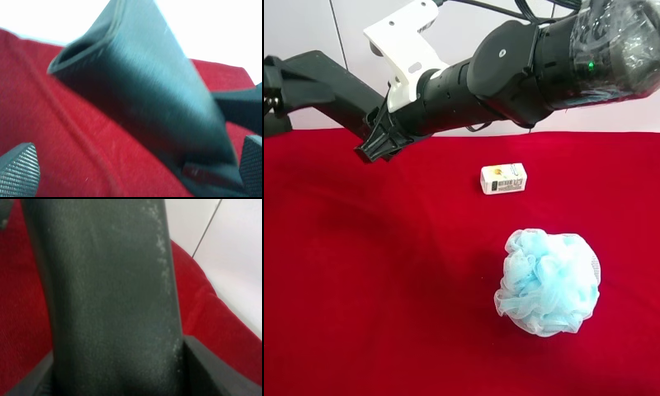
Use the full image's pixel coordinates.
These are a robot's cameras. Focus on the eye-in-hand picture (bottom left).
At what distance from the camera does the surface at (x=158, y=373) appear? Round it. 10 cm
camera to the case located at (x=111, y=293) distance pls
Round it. 9 cm
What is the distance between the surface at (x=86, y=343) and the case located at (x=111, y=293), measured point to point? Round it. 2 cm
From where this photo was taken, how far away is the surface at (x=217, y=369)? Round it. 8 cm
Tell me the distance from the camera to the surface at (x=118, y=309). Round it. 9 cm
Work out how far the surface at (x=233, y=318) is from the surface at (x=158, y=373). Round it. 29 cm
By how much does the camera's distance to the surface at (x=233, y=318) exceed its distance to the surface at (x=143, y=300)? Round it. 26 cm
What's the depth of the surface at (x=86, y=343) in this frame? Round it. 9 cm
